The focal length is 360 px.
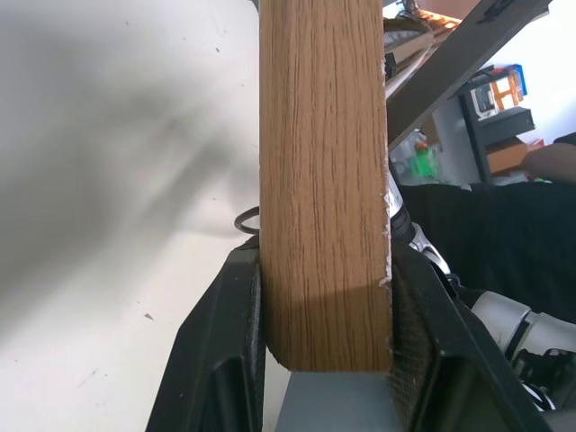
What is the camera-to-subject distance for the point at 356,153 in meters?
0.080

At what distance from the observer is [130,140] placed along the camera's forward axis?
234 mm

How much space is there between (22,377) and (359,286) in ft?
0.481

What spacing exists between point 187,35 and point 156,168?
159 millimetres

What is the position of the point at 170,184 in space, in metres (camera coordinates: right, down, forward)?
(-0.084, -0.024, 0.256)

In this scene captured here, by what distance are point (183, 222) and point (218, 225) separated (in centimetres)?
4.0

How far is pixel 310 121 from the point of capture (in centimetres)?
8.2

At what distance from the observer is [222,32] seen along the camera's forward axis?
1.303 feet

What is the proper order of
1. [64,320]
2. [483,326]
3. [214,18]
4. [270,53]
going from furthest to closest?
[214,18], [64,320], [270,53], [483,326]

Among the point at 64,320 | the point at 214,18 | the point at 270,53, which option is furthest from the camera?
the point at 214,18

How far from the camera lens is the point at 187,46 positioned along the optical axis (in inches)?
12.83

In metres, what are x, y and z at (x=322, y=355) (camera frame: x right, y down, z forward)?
(0.008, 0.029, 0.075)

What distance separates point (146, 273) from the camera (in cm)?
21.3

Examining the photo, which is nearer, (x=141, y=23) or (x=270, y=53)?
(x=270, y=53)

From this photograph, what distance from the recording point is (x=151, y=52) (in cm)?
27.7

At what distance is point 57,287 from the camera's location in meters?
0.163

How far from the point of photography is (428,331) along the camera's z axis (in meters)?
0.062

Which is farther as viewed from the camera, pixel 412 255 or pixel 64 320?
pixel 64 320

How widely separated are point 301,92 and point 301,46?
0.011 metres

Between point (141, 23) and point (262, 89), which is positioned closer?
point (262, 89)

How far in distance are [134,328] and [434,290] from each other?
0.175m

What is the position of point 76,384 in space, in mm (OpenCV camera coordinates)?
(-95, 76, 159)
